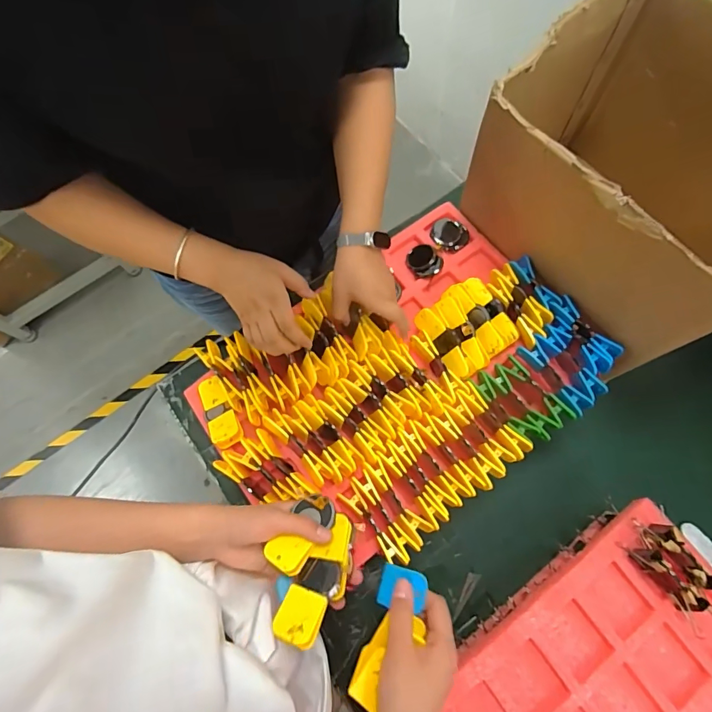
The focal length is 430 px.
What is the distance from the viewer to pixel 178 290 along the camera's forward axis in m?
0.724

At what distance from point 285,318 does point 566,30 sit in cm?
47.1

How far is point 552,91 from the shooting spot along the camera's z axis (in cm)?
58.1

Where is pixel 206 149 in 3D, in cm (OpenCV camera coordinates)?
(-16.4, -22.7, 47.2)

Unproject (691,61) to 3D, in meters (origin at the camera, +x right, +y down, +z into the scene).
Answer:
(0.440, -0.386, 0.564)

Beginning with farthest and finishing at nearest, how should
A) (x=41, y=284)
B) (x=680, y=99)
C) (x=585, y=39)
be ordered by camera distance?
1. (x=41, y=284)
2. (x=680, y=99)
3. (x=585, y=39)

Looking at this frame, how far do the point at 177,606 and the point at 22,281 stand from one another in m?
1.628

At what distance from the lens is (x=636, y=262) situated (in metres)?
0.458

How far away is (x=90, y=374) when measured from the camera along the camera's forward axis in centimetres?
153.6

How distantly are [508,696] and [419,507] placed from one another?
0.207 meters

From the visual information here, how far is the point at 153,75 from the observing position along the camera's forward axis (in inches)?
16.26

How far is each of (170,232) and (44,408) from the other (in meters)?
1.377

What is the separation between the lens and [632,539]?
20.32 inches

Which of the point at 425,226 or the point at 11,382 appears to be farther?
the point at 11,382

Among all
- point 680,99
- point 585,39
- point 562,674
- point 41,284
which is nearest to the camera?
point 562,674

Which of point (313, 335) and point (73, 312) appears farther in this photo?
point (73, 312)

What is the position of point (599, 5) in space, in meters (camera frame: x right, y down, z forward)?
(0.289, -0.416, 0.509)

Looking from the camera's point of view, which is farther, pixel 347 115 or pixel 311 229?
pixel 311 229

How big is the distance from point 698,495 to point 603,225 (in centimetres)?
44.4

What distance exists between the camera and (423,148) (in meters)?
1.797

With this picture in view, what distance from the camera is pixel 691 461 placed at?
650 mm

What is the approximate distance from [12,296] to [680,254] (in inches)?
73.56

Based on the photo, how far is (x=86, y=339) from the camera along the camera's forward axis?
5.185 ft
